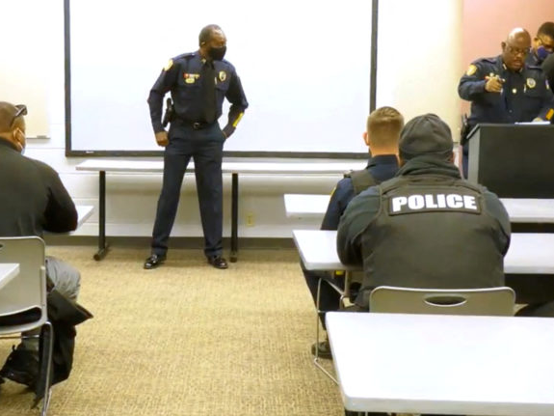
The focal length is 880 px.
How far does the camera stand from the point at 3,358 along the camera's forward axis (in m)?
4.16

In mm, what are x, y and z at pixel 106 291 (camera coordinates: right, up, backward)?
(-1095, -532, -5614)

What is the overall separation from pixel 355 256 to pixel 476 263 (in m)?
0.42

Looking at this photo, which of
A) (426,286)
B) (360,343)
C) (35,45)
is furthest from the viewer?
(35,45)

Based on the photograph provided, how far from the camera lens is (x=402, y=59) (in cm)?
698

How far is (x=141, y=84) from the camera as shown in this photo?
22.7ft

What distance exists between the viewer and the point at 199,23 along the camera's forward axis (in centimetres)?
684

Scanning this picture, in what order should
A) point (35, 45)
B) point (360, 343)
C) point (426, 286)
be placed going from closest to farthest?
point (360, 343), point (426, 286), point (35, 45)

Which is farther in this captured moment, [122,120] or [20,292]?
[122,120]

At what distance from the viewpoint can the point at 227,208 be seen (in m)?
7.08

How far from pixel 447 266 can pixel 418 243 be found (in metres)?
0.11

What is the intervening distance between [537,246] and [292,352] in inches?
56.4

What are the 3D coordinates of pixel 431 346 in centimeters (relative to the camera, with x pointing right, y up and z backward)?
(33, -30, -190)

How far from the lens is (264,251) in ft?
23.4

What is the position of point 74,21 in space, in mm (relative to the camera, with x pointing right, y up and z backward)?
(-1588, 1461, -6834)

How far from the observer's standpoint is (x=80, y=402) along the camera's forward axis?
3.59 meters

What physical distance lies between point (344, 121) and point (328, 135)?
17cm

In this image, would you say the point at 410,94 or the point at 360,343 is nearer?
the point at 360,343

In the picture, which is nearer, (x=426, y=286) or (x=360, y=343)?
(x=360, y=343)

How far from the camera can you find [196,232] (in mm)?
7117

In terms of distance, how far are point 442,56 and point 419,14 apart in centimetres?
37

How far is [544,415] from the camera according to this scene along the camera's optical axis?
1.55 metres

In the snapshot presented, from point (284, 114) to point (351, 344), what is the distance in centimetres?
522
